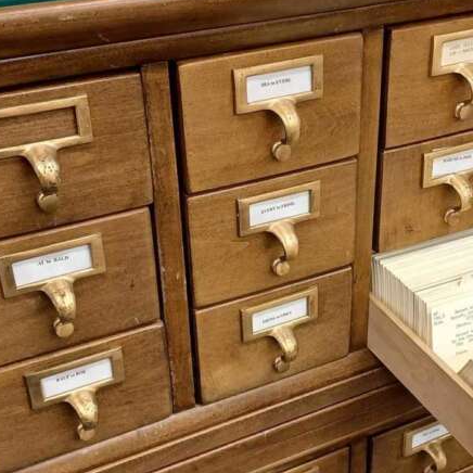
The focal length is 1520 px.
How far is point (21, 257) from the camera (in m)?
1.044
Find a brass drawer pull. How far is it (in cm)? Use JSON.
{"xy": [38, 149], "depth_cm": 100.8}
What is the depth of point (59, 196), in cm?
104.1
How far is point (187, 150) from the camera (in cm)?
108.2
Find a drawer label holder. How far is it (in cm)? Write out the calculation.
Pixel: (53, 275)
Opposite edges: (2, 288), (104, 263)
Size in the image = √((104 - 2)² + (288 - 263)²) = 105 px
Physical size ≈ 7.4 cm
Depth = focal length · physical size / size in the image = 1520 · 7.4 / 105 = 107.1 cm
